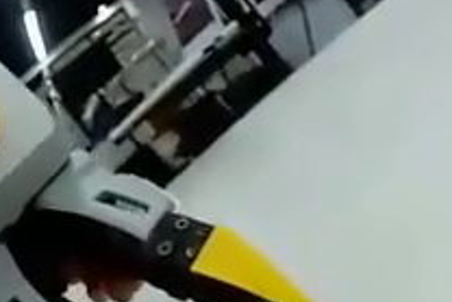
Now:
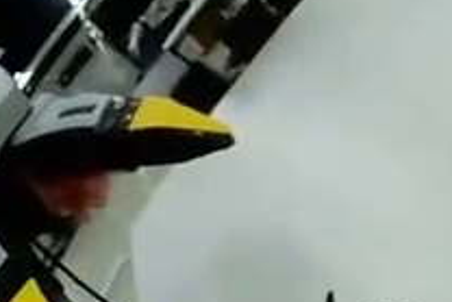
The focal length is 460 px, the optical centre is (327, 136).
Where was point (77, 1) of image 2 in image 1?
[43, 57]
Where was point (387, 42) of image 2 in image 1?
[300, 180]
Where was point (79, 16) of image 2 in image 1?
[42, 73]
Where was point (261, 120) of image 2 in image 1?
hidden
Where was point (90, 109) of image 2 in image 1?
moved
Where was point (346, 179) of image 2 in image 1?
hidden
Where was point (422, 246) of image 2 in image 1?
out of view
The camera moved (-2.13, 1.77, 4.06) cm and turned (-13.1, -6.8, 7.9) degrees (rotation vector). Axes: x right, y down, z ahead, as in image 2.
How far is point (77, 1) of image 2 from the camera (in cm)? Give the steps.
Match in image 1: (43, 57)
Lens distortion: too large to triangulate
Estimated depth ~ 409.6 cm
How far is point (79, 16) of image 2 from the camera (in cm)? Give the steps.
Match in image 1: (42, 73)
Lens distortion: too large to triangulate
Estimated depth ~ 403.6 cm
